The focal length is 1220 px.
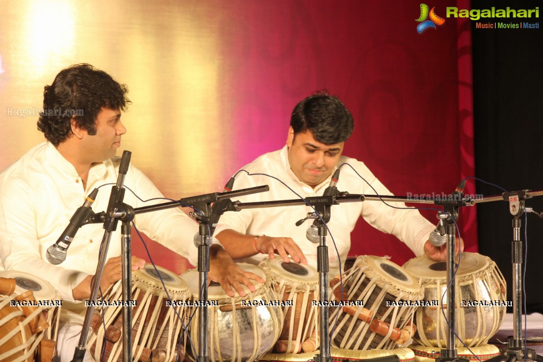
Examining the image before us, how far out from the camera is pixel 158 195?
7.66 meters

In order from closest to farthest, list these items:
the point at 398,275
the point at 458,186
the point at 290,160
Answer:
the point at 458,186, the point at 398,275, the point at 290,160

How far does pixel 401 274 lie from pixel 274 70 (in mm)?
2749

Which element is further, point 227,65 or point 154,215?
point 227,65

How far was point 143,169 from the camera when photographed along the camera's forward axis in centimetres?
851

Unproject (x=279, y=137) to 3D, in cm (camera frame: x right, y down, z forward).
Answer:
(6, -32, 907)

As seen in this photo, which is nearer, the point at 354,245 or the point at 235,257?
the point at 235,257

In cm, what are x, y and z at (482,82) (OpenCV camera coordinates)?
(174, -82, 1009)

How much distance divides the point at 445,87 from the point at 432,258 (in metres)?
3.19

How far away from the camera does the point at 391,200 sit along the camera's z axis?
5.38m

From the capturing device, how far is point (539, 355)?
6348 millimetres

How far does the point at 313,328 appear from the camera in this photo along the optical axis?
6.52 meters

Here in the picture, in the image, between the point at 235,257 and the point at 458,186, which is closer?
the point at 458,186

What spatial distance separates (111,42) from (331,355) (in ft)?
9.54

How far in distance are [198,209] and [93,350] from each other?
1117 mm

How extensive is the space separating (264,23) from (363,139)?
4.35 feet

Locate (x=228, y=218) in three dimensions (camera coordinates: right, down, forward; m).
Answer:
(-0.26, 0.23, 7.48)

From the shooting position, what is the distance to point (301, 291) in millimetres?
6383

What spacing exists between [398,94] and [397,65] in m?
0.23

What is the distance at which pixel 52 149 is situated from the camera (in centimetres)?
695

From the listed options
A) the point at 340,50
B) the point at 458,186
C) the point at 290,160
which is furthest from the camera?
the point at 340,50

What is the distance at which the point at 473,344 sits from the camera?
22.7 ft

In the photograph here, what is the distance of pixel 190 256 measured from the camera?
6.75m
